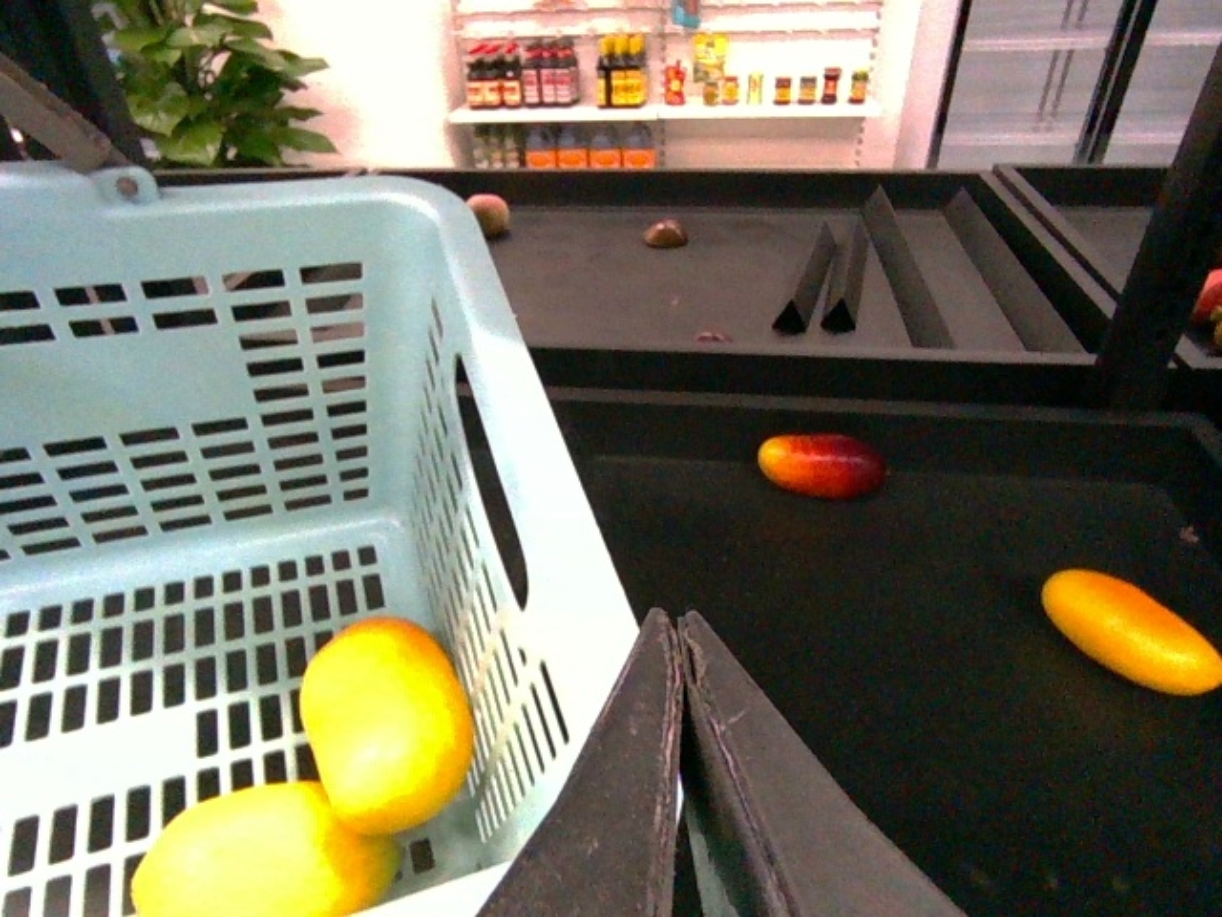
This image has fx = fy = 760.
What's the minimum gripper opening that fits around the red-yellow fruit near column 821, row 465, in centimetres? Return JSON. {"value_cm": 6.6}
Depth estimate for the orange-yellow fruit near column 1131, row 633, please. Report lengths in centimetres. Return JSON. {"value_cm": 55.4}
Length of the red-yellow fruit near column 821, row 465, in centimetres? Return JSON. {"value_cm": 12.2}
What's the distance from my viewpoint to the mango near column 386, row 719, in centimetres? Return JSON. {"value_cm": 29.4}
